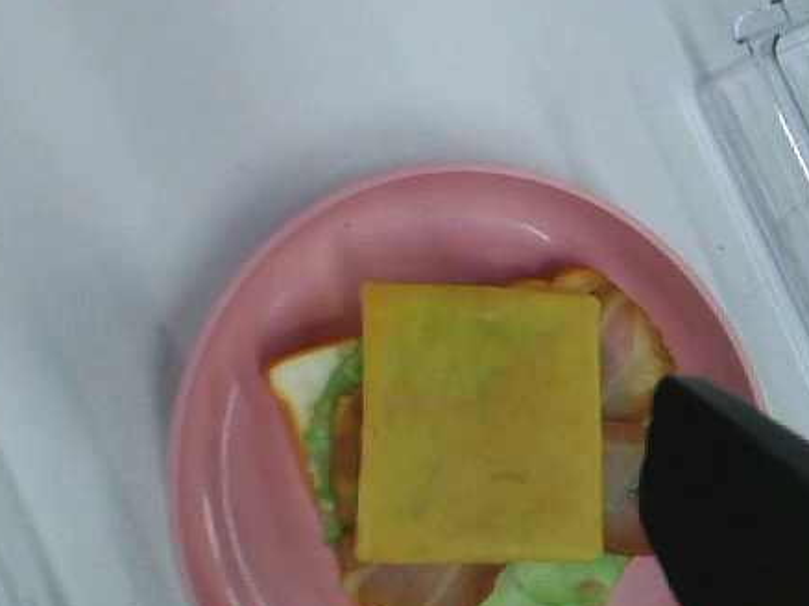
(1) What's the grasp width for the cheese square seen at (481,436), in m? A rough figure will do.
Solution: 0.08 m
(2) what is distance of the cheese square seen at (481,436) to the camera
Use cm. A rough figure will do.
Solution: 30 cm
